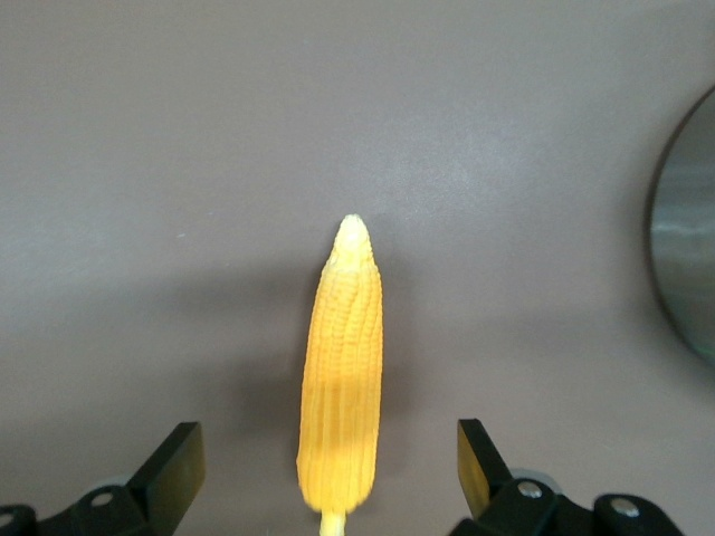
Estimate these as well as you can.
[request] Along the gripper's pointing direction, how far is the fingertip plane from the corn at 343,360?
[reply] About 8.2 cm along the axis.
